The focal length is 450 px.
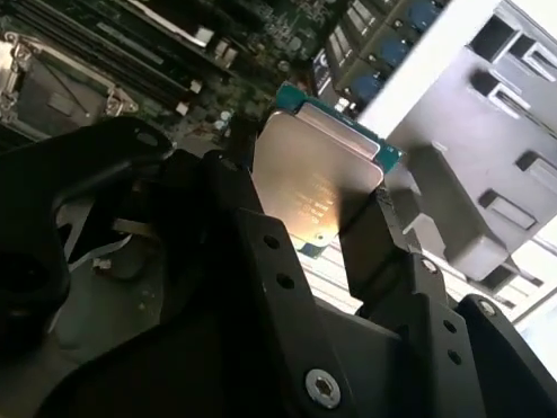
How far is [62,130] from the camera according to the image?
1.184ft

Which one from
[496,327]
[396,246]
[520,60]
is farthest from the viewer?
[520,60]

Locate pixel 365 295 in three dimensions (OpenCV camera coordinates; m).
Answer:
(0.025, 0.025, 0.129)

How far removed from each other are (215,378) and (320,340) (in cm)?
1.7

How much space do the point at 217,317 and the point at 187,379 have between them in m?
0.014

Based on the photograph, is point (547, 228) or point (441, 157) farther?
point (547, 228)

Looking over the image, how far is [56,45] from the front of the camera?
0.325 metres

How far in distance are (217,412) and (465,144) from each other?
370mm

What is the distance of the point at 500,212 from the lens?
0.406 meters

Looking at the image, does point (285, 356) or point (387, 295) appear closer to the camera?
point (285, 356)

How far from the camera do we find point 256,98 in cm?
34.5

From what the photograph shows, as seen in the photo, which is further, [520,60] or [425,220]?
[425,220]

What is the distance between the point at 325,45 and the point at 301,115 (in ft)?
0.655

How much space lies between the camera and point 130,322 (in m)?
0.355

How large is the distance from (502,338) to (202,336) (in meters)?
0.071

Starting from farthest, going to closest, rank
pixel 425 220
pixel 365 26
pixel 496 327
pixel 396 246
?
pixel 425 220 > pixel 365 26 > pixel 396 246 > pixel 496 327

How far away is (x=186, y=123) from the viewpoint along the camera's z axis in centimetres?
35.6

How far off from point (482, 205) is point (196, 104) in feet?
0.902

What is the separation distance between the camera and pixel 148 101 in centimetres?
34.8

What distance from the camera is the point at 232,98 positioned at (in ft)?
1.130

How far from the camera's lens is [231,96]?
34.4cm

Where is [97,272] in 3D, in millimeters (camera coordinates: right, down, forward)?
(-149, 52, 375)

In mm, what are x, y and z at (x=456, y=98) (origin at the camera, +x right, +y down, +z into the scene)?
(146, -91, 358)
